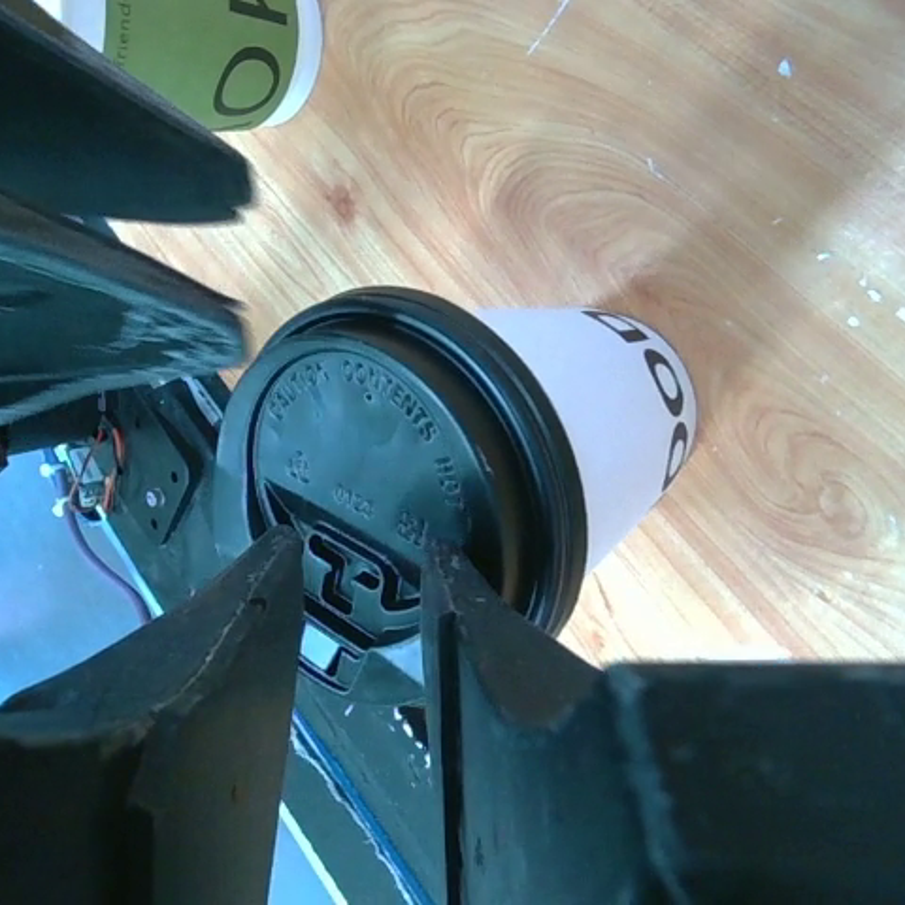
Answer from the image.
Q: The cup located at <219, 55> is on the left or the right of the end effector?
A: Left, judging by the image.
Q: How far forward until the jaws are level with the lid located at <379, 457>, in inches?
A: Looks like 0.7 in.
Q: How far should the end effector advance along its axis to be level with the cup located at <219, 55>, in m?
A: About 0.189 m along the axis.
